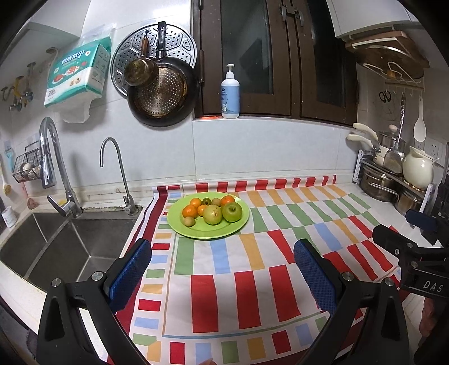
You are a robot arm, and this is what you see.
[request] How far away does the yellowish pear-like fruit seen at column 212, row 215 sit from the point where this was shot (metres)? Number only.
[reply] 0.414
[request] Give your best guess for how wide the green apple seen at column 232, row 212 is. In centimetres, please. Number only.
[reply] 5.1
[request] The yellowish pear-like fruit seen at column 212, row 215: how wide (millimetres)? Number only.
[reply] 47
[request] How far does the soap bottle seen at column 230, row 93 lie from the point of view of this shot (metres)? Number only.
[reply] 0.486
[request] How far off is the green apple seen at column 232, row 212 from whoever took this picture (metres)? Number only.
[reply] 0.412
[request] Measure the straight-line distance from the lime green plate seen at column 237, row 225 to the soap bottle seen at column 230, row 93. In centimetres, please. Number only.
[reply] 40.1
